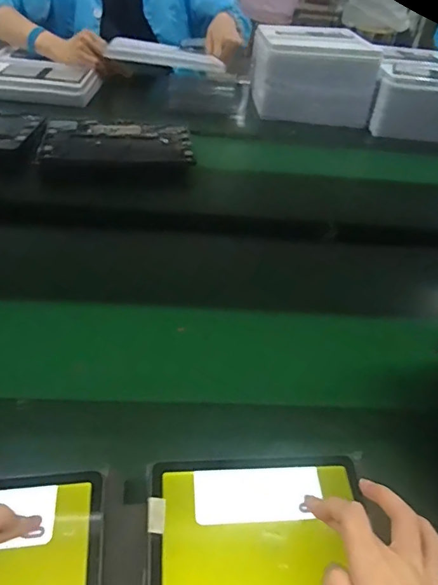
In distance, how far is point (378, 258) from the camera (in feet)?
2.282

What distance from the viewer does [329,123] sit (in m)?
1.003

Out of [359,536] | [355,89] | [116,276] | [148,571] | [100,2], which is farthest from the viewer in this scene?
[100,2]

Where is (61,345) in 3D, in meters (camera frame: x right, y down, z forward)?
(-0.164, 0.055, 0.479)

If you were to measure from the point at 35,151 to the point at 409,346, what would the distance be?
63.5 cm

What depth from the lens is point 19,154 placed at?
0.754m

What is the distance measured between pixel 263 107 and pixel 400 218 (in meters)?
0.369

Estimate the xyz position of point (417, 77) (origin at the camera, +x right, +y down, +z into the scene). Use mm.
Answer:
(410, -443, 954)

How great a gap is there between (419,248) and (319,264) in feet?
0.479

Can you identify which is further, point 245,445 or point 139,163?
point 139,163

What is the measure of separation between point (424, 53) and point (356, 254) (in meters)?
0.716

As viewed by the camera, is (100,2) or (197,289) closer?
(197,289)

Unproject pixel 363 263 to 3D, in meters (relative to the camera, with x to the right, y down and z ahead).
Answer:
(0.219, -0.044, 0.701)

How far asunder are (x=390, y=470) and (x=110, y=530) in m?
0.259

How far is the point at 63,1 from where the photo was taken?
3.866ft

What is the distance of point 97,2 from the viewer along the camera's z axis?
1168 mm

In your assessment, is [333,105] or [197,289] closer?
[197,289]

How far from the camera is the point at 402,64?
990mm

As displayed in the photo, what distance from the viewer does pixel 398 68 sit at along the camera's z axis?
0.980 meters

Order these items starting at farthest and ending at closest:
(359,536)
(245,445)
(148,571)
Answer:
(245,445)
(148,571)
(359,536)

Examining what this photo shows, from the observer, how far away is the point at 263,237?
696 mm

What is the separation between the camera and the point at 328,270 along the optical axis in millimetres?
708

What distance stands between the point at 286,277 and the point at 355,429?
1.016 ft
